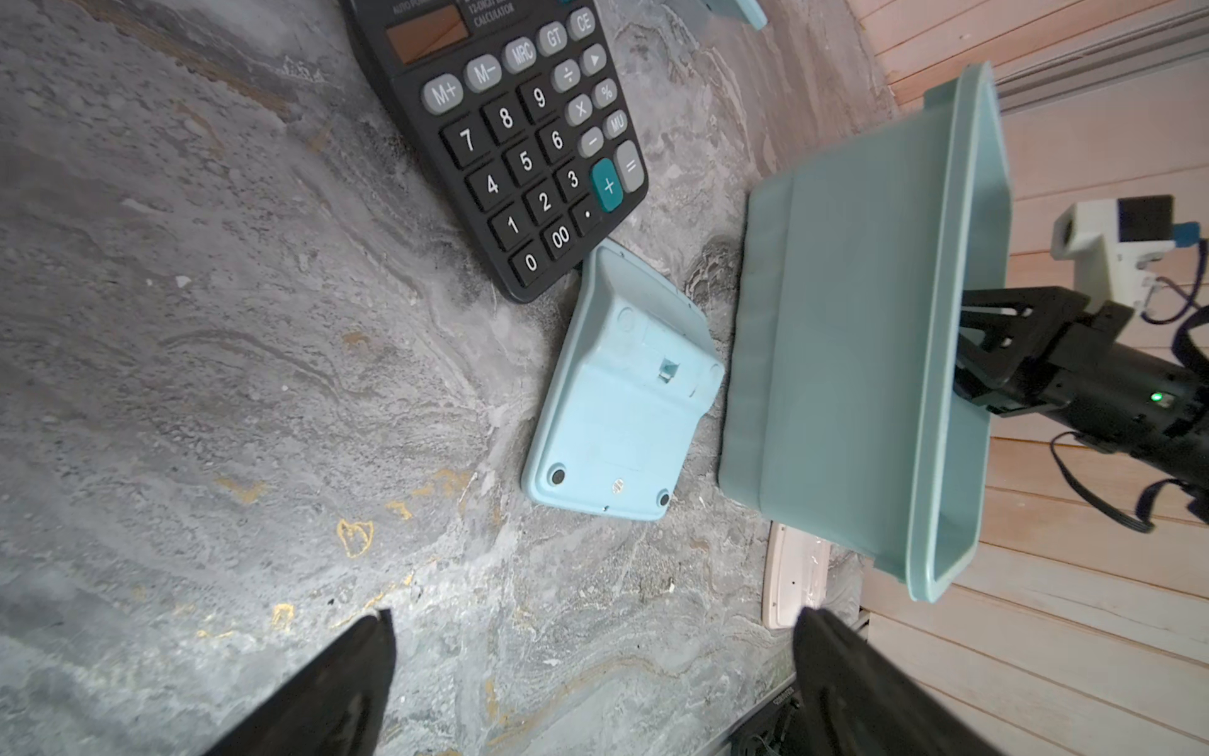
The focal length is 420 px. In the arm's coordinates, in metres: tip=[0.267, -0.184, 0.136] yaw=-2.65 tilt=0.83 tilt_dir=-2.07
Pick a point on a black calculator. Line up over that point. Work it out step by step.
Black calculator: at (524, 130)
Going straight down, the gripper lands at: (407, 500)
Offset right in the picture ≈ 0.042 m
Offset up in the picture ≈ 0.149 m
Picture right, in the arm's axes = (cos(yaw), sin(yaw)) = (cos(-2.65), sin(-2.65)) = (-0.882, -0.472)
Picture up, in the arm's axes = (-sin(yaw), cos(yaw)) = (0.472, -0.882)
Move = offset right × picture right + offset up × picture up = 0.042 × (-0.882, -0.472) + 0.149 × (0.472, -0.882) = (0.033, -0.151) m
New position = tip + move = (0.267, -0.184) + (0.033, -0.151) = (0.300, -0.335) m
Distance to move = √(0.033² + (-0.151)²) = 0.155 m
Already lined up (within 0.02 m)? 0.155 ≥ 0.02, so no
